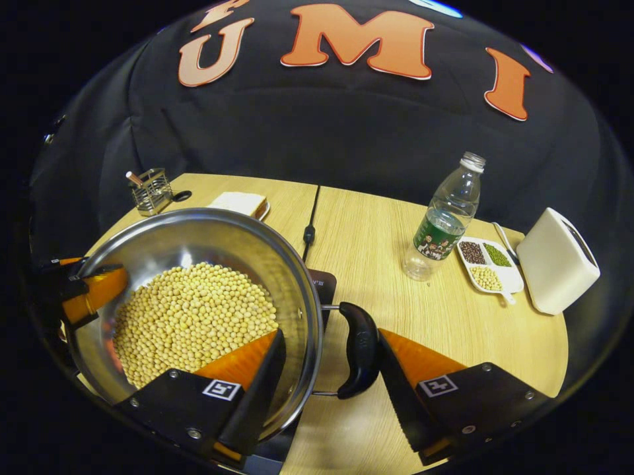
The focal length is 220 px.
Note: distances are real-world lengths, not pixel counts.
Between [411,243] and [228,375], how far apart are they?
301 mm

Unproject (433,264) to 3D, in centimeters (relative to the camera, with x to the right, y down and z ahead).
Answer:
(17.1, 4.4, 27.6)

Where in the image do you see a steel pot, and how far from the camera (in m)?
(197, 231), 0.213 m

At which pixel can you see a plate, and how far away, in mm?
(267, 211), 402 mm

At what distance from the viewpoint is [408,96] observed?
0.37m

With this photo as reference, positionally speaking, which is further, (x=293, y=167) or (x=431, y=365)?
(x=293, y=167)

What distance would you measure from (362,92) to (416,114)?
0.478ft

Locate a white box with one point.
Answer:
(558, 260)

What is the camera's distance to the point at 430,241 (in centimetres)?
25.8

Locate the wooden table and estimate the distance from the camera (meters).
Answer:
(376, 237), 0.382 meters

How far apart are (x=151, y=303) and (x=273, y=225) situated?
0.26 meters

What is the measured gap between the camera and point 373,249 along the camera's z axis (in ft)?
1.17

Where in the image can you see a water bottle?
[446, 221]

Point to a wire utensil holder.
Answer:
[150,190]

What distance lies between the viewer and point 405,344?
0.11 meters

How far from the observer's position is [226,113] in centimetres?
45.0

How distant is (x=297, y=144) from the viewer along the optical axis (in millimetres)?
506

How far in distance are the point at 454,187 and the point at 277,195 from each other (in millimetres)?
372

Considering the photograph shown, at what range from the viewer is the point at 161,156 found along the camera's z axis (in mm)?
558

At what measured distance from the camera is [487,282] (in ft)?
0.92

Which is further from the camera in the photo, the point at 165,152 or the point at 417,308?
the point at 165,152

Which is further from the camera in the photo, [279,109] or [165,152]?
[165,152]

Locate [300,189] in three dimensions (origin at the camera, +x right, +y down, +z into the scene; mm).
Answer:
(-42, -133, 509)
